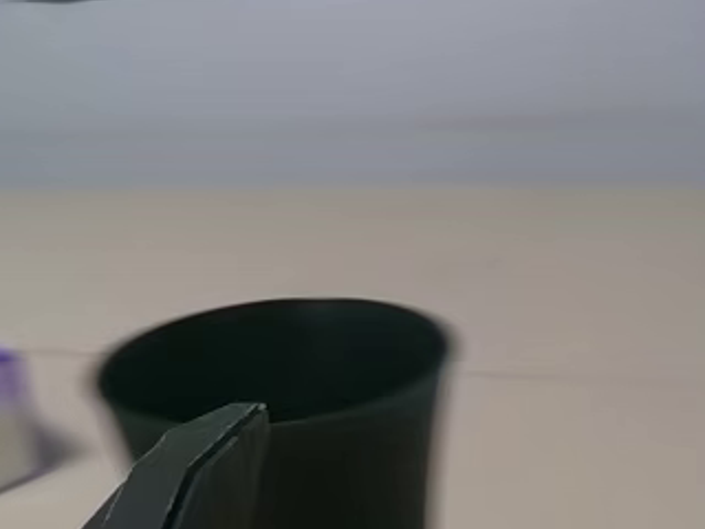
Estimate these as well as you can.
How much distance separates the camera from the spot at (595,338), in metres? 0.523 metres
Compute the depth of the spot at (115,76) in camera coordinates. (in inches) 67.1 inches
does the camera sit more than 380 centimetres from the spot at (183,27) No
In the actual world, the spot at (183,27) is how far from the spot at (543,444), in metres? 1.403 metres
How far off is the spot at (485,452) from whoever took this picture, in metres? 0.389 metres
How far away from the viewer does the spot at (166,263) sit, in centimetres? 76.3 centimetres
